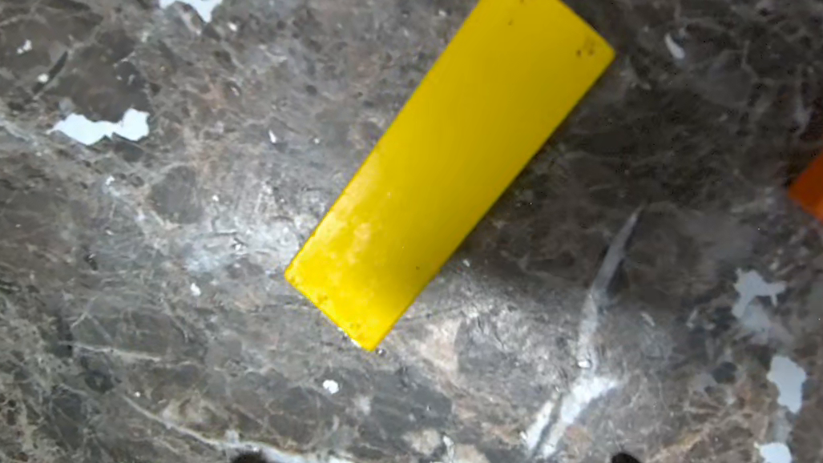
Question: Would a 0.54 inches slot accommodate the bright yellow bar at pixel (521, 62) widthwise?
Answer: No.

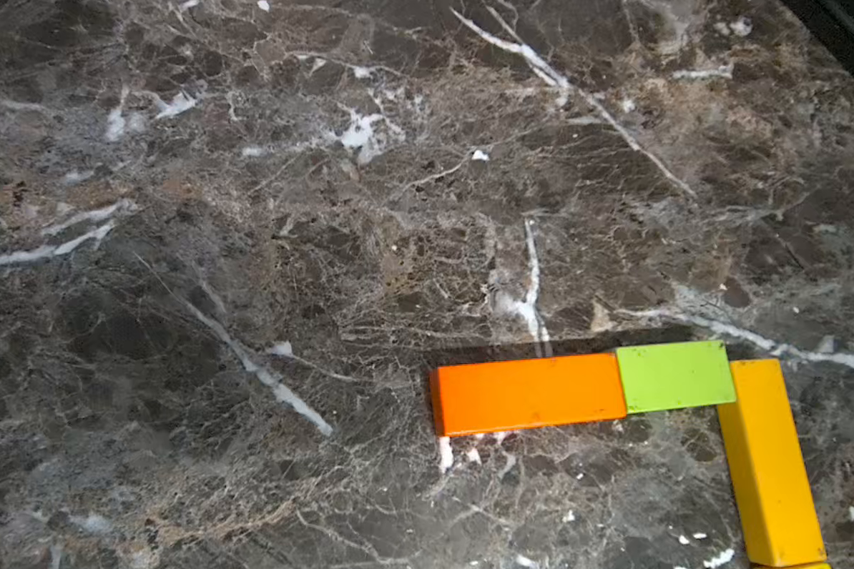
Question: Would a 2 inches slot accommodate the shorter green block at pixel (674, 373) widthwise?
Answer: Yes.

